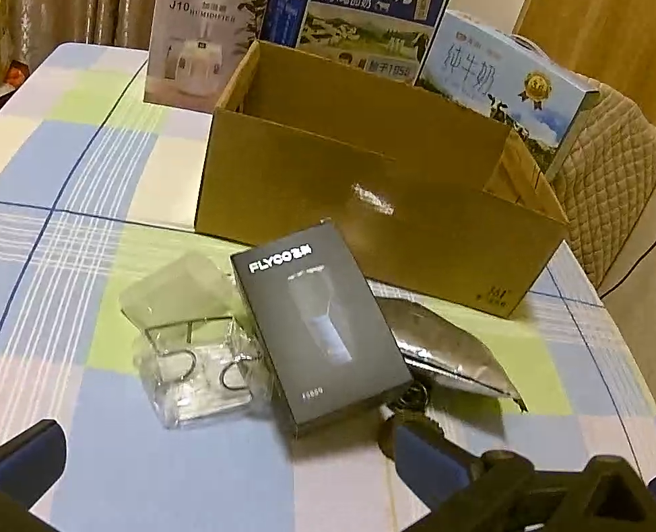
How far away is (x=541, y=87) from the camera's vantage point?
0.686 metres

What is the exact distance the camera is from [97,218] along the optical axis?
1.403ft

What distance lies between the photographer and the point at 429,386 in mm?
388

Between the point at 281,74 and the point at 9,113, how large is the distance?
339 mm

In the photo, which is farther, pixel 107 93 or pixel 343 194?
pixel 107 93

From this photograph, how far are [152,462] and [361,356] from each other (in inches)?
5.74

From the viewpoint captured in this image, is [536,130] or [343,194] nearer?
[343,194]

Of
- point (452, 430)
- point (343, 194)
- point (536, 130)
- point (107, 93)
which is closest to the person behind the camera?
point (452, 430)

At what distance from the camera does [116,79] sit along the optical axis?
64.3 cm

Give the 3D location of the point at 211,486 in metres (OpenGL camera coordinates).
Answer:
(-0.068, -0.136, -0.281)

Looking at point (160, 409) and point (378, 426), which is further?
point (378, 426)

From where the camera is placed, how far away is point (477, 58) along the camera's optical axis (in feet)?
2.422

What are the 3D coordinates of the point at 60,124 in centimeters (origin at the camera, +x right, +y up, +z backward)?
(-31.1, 17.7, -52.3)

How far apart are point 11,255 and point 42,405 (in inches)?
6.06

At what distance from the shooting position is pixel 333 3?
552 millimetres

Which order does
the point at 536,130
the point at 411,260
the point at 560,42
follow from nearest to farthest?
the point at 411,260, the point at 536,130, the point at 560,42

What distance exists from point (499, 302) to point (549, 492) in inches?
17.03

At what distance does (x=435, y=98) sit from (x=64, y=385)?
497 mm

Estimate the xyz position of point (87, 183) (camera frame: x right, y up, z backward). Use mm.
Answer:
(-238, 87, -459)

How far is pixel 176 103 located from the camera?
2.036 ft

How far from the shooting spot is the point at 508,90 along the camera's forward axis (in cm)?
72.3

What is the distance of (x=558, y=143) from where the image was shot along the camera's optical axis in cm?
70.2

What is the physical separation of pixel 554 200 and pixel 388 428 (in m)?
0.281
